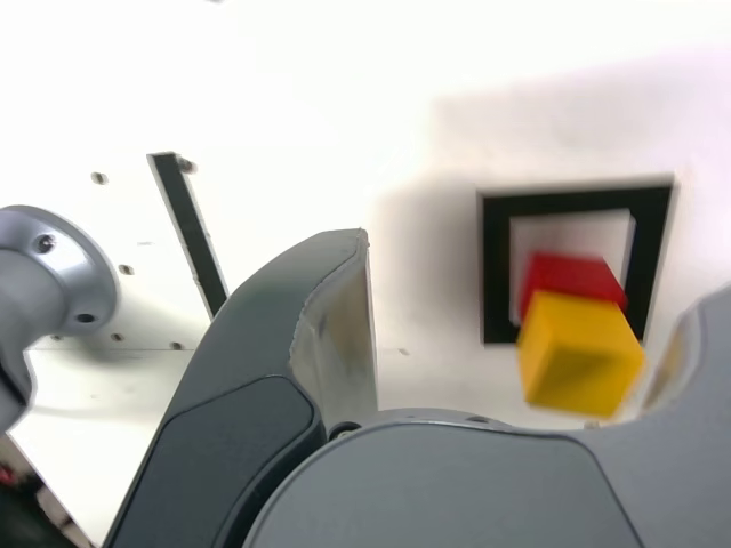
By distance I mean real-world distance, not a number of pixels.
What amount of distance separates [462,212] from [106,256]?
0.243m

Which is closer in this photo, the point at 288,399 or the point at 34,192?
the point at 288,399

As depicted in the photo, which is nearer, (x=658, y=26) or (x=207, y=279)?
(x=658, y=26)

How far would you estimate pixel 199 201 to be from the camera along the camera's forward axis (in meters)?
0.276

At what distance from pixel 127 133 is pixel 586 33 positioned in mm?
249

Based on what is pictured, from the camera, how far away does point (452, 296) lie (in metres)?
0.280

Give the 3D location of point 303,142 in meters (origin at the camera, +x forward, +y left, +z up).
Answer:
(0.246, 0.033, 0.073)

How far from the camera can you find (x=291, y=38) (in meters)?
0.220

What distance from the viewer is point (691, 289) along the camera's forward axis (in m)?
0.251

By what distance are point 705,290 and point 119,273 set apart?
14.71 inches

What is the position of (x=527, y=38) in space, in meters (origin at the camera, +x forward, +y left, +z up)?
(0.204, -0.076, 0.109)

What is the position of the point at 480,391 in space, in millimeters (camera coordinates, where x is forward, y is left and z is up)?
(315, -84, -82)

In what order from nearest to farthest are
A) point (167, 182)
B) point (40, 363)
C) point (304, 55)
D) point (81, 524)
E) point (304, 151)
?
point (304, 55), point (304, 151), point (167, 182), point (40, 363), point (81, 524)

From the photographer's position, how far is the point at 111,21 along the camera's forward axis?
0.230 metres

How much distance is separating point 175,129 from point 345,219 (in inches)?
4.35

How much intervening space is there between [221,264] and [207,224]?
2.9cm

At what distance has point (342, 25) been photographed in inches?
8.42

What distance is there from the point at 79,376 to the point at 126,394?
4.4 centimetres

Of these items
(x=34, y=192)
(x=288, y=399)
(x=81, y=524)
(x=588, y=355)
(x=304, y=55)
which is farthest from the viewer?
(x=81, y=524)

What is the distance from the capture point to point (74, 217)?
0.979 feet

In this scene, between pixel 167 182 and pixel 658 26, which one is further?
pixel 167 182

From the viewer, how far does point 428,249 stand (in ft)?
0.873

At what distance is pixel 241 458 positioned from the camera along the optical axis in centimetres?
6.4
